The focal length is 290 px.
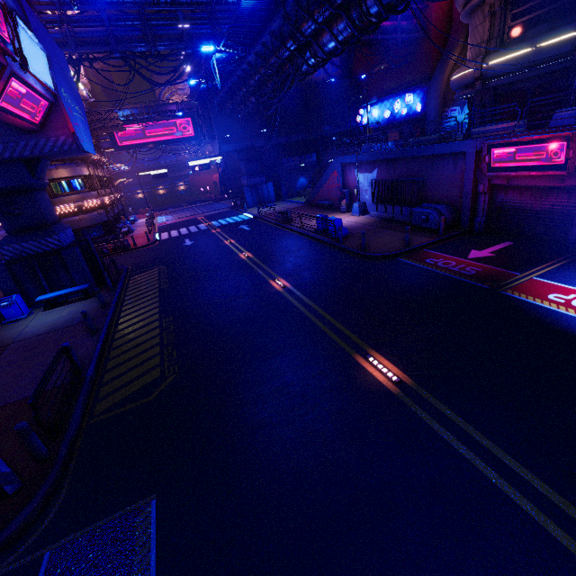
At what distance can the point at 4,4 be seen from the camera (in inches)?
351

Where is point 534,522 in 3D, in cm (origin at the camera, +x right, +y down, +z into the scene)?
(371, 354, 434)

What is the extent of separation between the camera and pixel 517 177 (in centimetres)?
1354

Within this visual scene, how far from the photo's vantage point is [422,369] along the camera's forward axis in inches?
296

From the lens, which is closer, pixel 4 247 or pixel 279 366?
pixel 279 366

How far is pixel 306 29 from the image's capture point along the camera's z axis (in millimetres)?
15406

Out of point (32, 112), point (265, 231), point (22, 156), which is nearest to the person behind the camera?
point (32, 112)

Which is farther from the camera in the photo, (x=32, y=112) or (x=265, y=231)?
(x=265, y=231)

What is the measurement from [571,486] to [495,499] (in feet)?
4.06

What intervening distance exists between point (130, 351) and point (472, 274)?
13.8 meters

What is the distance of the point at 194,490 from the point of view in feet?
18.4

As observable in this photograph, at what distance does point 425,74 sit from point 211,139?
24.6 metres

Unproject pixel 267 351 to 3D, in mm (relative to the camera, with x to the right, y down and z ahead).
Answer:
(-655, 2053, 9320)

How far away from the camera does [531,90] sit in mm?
16969

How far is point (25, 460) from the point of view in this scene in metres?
6.68

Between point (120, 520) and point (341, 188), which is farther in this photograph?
point (341, 188)

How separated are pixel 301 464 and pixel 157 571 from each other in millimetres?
2768

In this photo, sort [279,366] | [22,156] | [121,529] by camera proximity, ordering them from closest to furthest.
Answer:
1. [121,529]
2. [279,366]
3. [22,156]

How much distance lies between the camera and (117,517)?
538 centimetres

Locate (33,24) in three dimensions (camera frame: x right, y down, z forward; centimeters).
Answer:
(-1137, -1178, 1288)

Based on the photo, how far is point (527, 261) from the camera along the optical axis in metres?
12.1

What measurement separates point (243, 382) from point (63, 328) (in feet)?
33.6

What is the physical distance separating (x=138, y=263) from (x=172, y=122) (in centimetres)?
3760
